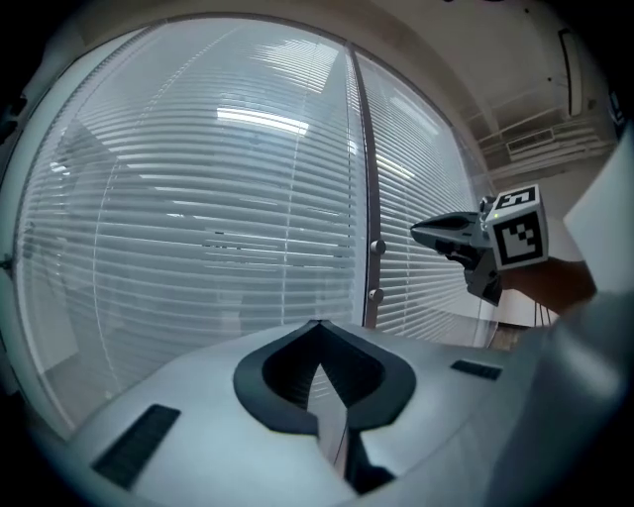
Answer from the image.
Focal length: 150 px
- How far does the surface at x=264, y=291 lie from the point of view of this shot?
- 23.5 cm
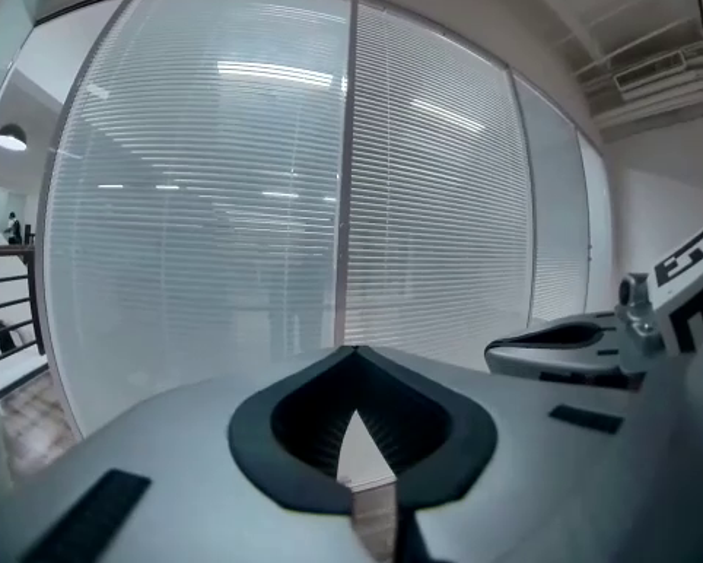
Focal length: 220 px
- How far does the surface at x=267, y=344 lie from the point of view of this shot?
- 65.5 cm
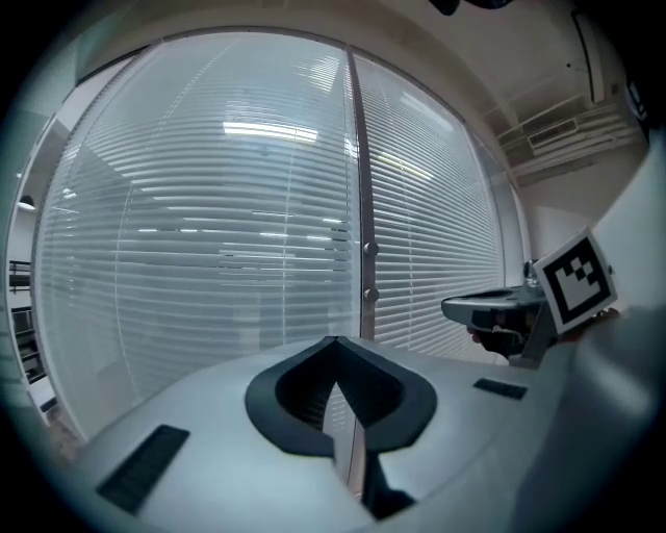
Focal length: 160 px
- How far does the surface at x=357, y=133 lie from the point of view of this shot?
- 35.4 cm
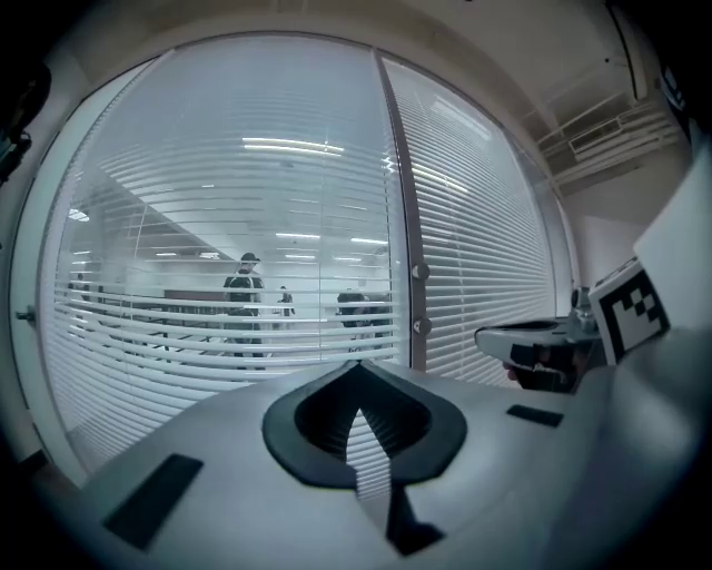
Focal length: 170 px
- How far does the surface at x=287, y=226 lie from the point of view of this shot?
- 26.6 cm
